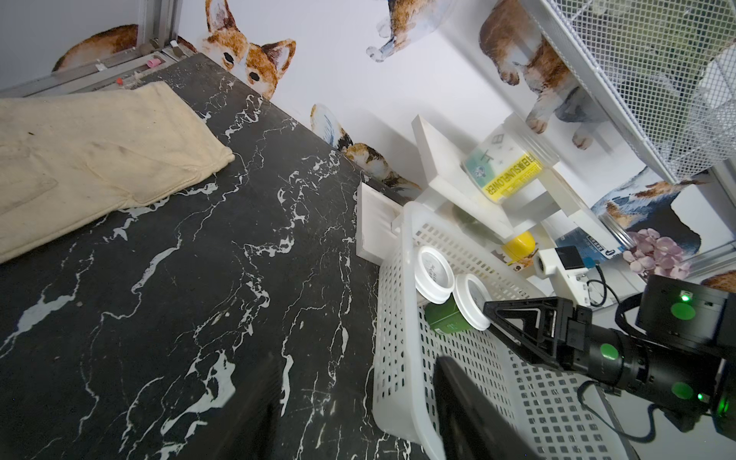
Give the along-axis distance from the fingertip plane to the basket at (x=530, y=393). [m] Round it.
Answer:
about 0.18 meters
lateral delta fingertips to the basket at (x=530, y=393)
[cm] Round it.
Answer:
right 26 centimeters
